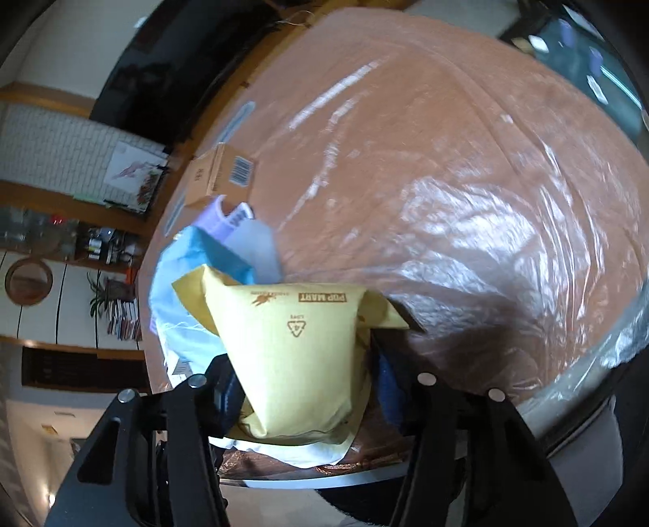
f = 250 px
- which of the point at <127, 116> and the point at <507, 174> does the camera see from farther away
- Looks like the point at <127, 116>.
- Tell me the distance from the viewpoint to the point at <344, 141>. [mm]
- Somewhere near 159 millimeters.
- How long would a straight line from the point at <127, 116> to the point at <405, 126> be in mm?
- They're about 1743 millimeters apart.
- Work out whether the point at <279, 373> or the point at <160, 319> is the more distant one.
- That would be the point at <160, 319>.
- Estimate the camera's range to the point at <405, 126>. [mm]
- About 130 millimeters from the camera.
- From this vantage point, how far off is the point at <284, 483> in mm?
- It's roughly 137 millimeters from the lens.
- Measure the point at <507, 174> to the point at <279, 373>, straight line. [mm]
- It's about 138 millimeters.
